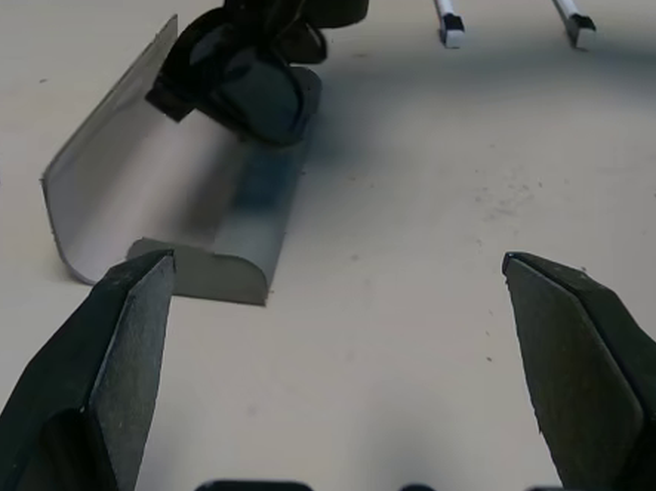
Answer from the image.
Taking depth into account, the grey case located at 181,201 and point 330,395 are 117 mm apart.
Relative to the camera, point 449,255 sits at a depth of 244 mm.
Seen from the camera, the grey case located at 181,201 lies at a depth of 262 mm.
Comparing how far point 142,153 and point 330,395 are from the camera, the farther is point 142,153.
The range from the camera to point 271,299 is 226 mm.
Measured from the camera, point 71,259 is 227 mm away.
